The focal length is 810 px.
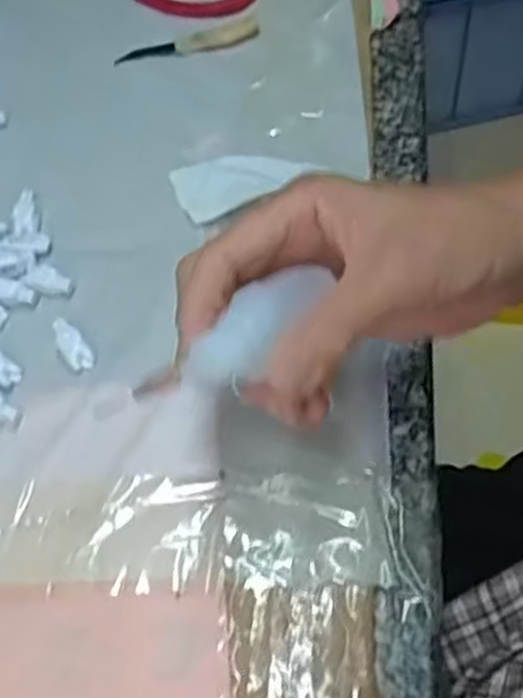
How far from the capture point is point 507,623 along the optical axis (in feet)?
1.317

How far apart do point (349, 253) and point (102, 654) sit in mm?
175

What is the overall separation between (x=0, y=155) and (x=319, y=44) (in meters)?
0.194

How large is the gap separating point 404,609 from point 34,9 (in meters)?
0.431

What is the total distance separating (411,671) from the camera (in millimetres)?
304

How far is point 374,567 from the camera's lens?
12.45 inches

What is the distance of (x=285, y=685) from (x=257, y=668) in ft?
0.039

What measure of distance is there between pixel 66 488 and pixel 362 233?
16.6 cm

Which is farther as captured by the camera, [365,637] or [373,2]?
[373,2]

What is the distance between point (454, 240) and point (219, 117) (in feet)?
0.689

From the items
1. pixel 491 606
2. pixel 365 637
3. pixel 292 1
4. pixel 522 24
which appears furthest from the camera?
pixel 522 24

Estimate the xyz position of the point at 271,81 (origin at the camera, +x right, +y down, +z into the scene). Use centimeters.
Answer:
(0.6, -15.3, 45.8)

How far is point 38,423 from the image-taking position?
0.362m

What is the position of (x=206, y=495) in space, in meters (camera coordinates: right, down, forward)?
(-0.023, 0.060, 0.333)

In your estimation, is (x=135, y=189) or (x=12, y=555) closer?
(x=12, y=555)

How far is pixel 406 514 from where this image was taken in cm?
33.2

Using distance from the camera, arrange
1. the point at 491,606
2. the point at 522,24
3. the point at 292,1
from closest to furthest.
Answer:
the point at 491,606 < the point at 292,1 < the point at 522,24

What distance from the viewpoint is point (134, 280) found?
0.395 metres

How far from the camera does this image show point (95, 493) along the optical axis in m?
0.340

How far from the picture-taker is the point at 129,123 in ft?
1.467

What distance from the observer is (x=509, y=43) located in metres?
1.320

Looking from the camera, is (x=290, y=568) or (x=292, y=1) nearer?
(x=290, y=568)

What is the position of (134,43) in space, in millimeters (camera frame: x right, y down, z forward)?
(-77, -185, 482)
